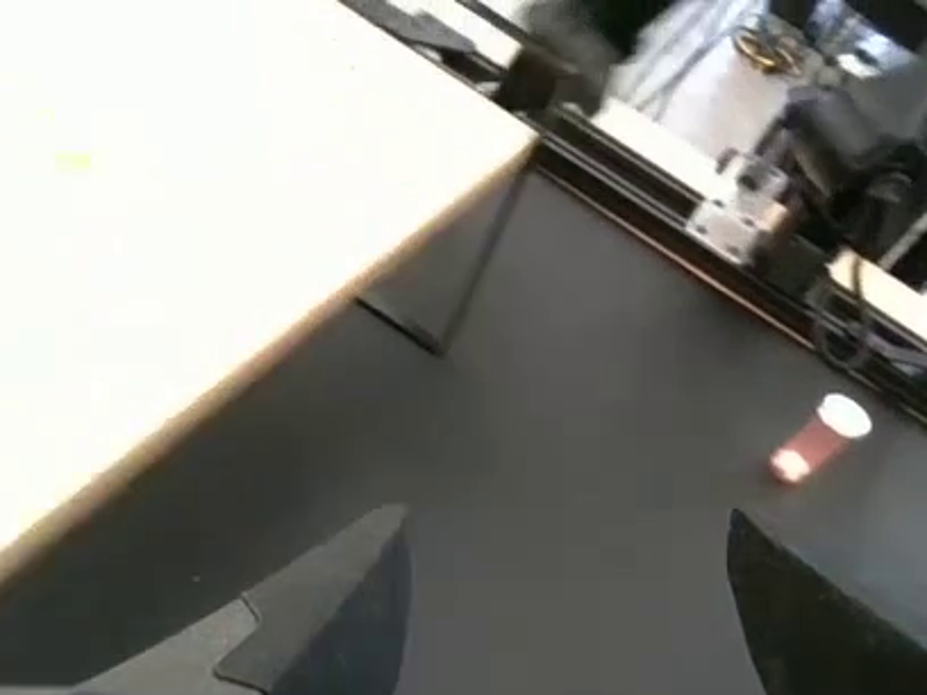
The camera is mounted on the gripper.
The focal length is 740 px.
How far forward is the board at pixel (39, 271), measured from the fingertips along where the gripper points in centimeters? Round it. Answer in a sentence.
In the pointing direction, the distance still to close between the jaws and the board at pixel (39, 271) is 10 cm.
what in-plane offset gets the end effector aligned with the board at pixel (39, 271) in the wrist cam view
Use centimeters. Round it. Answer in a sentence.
For the TCP to aim directly at the board at pixel (39, 271), the required in-plane correction is 13 cm left and 3 cm up.
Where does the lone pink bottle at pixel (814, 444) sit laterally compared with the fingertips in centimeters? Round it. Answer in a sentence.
Measured left/right from the fingertips, the lone pink bottle at pixel (814, 444) sits 18 cm right.
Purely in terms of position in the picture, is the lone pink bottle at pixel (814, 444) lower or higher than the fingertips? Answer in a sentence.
In the picture, the lone pink bottle at pixel (814, 444) appears higher than the fingertips.
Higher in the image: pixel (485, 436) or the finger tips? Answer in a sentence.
In the image, pixel (485, 436) appears higher than the finger tips.
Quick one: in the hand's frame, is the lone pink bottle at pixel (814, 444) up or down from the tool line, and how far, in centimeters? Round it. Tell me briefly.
It's 11 cm down.
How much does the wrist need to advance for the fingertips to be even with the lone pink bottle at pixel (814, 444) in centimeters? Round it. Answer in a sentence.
The lone pink bottle at pixel (814, 444) lies ahead of the gripper tips, along the gripper axis, by 32 cm.
